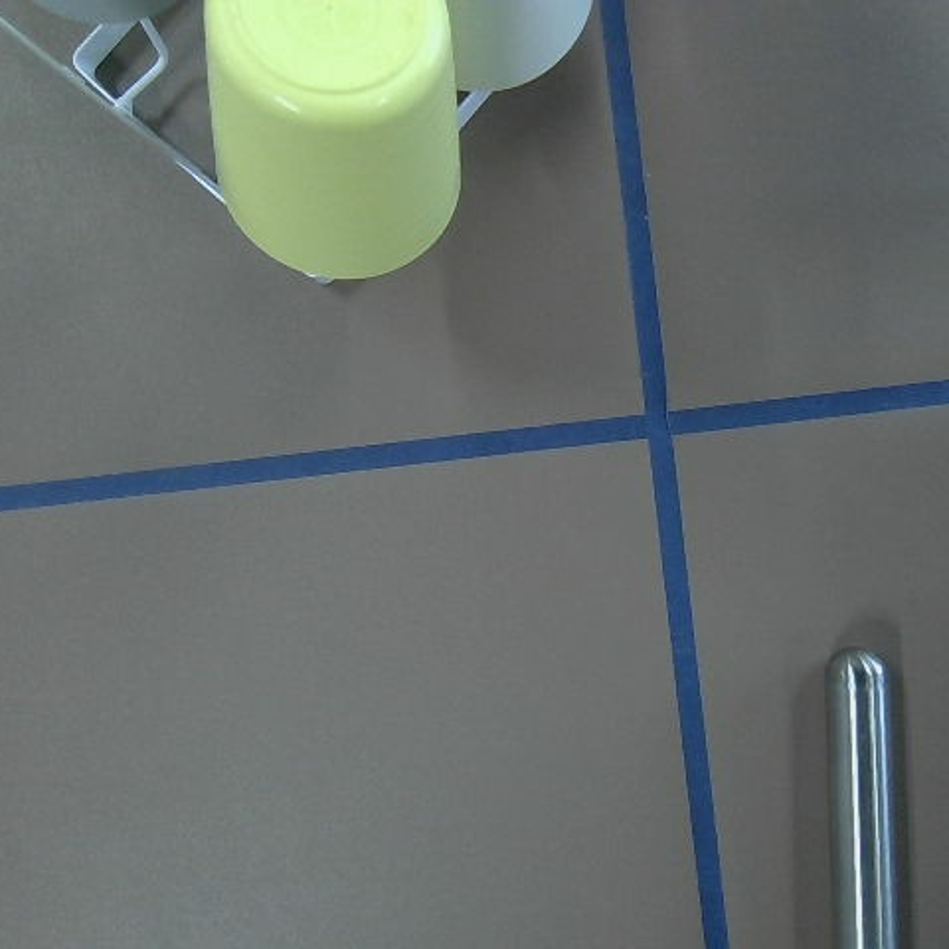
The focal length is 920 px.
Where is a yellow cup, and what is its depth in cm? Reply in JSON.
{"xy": [331, 89], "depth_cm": 21.7}
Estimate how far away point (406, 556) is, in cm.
37.4
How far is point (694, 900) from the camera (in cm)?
37.6
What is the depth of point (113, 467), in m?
0.374
